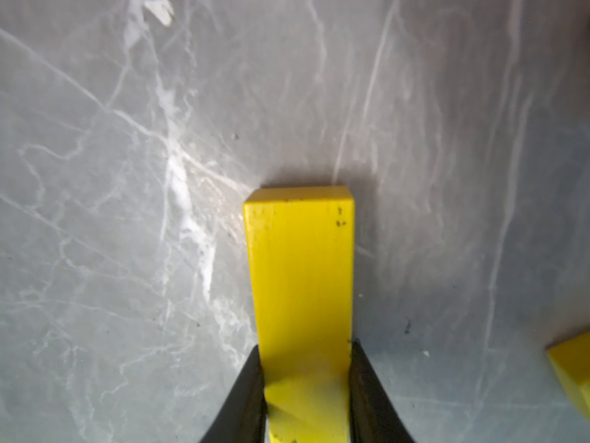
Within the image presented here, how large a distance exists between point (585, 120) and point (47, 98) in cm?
15.5

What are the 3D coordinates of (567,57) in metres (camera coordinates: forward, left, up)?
(0.059, -0.071, 0.040)

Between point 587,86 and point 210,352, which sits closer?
point 587,86

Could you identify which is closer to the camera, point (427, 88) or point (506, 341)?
point (427, 88)

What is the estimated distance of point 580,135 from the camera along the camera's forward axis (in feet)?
0.212

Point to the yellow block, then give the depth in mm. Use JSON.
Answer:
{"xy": [302, 268], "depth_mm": 69}

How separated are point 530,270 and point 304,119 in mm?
88

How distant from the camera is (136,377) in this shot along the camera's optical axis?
0.114 m

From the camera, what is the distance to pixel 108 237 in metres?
0.092

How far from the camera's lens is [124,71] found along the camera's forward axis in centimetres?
7.3

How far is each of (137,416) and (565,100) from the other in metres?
0.197

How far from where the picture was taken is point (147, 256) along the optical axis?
0.093 metres

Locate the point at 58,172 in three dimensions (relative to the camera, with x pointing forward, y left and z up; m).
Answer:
(0.085, 0.077, 0.015)

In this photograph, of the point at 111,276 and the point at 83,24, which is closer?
the point at 83,24

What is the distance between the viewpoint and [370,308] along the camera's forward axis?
0.297 ft

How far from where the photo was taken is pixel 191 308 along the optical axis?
9.9 centimetres

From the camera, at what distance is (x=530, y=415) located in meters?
0.100

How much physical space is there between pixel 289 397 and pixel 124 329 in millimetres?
72
